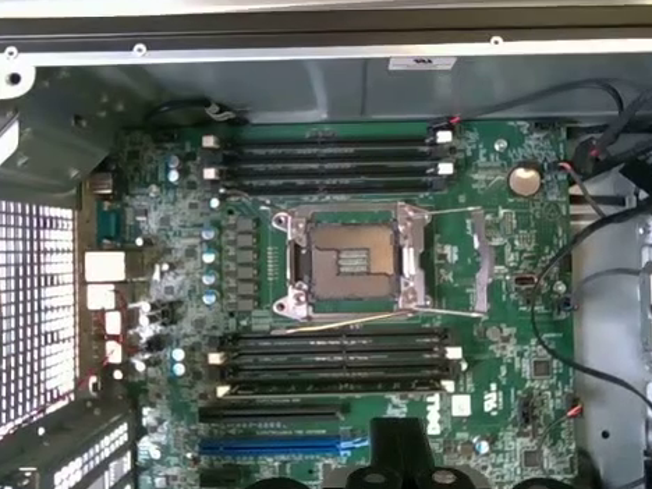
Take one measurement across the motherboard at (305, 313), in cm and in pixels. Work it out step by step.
Actual span: about 26.3 cm
Opposite edges: (126, 332), (529, 291)
Span in the image = sqrt((529 - 126)^2 + (332 - 291)^2) = 405 px
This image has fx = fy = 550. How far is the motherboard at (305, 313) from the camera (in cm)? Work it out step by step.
Depth = focal length * actual span / span in the image = 550 * 26.3 / 405 = 35.7 cm
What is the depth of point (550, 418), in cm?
35.2
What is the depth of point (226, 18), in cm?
20.9
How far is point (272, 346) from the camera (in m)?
0.35
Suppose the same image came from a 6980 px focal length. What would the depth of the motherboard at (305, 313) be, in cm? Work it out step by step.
Depth = focal length * actual span / span in the image = 6980 * 26.3 / 405 = 453.3 cm
